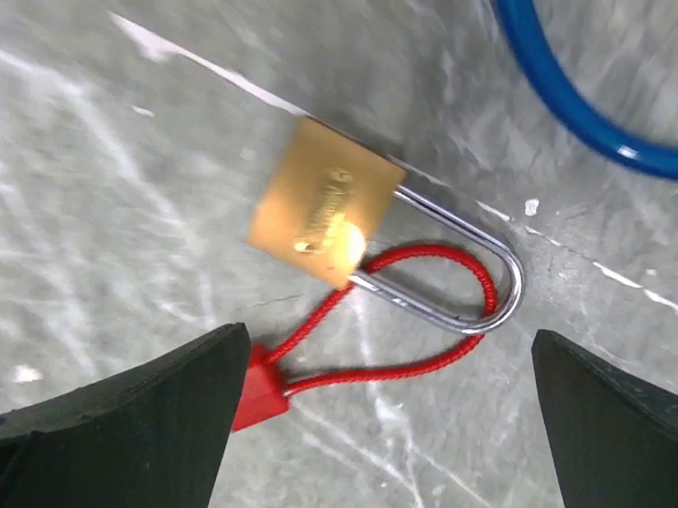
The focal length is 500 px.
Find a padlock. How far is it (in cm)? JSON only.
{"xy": [334, 185], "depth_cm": 19.1}
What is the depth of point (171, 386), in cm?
10.2
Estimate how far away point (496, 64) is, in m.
0.188
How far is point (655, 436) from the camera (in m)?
0.076
